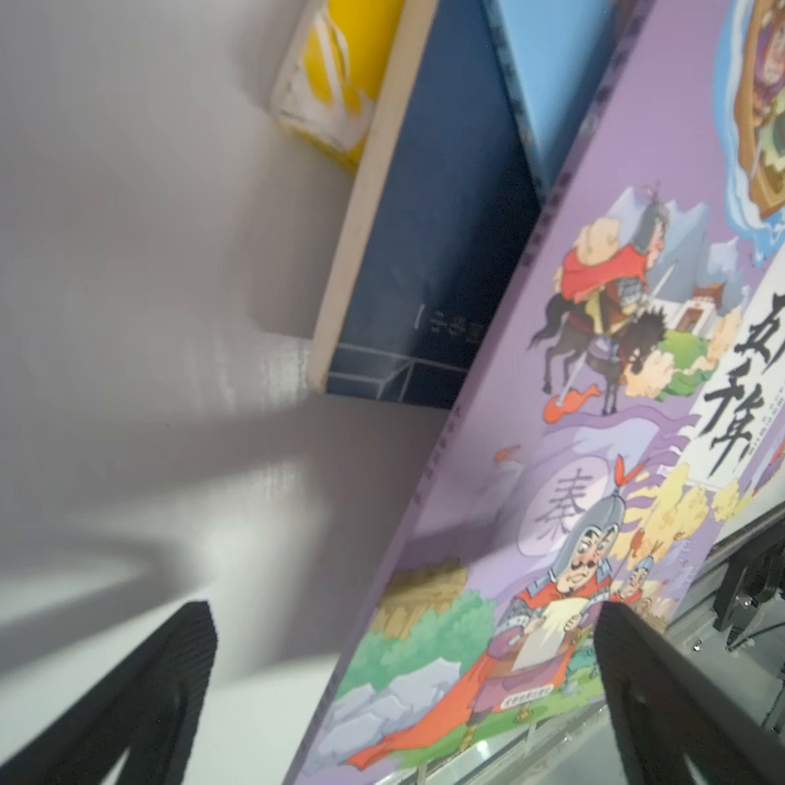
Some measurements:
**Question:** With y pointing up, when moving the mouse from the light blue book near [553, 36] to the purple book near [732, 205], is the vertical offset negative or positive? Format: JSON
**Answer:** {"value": "negative"}

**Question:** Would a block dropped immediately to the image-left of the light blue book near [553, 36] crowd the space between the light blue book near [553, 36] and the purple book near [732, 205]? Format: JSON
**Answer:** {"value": "no"}

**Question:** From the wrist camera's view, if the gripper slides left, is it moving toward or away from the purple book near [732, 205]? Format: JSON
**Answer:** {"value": "away from"}

